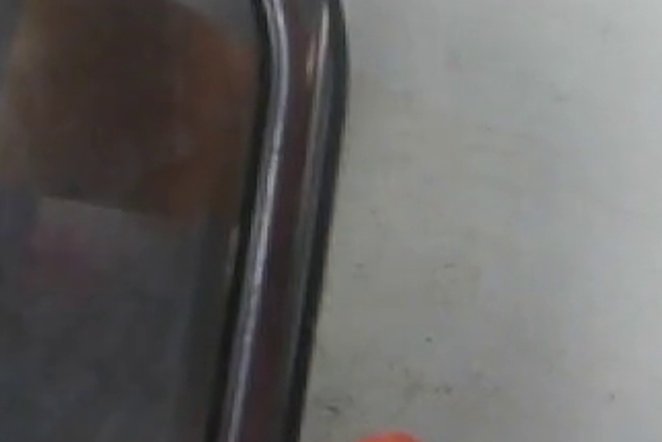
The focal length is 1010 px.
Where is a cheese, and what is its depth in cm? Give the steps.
Location: (116, 77)
Opposite edges: (11, 65), (252, 119)
Apparent size = √((252 − 11)² + (119 − 65)²) = 247 px
Physical size ≈ 4.6 cm
Depth = focal length × physical size / apparent size = 1010 × 4.6 / 247 = 18.8 cm
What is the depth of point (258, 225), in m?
0.191
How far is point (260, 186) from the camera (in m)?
0.191
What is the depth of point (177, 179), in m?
0.191
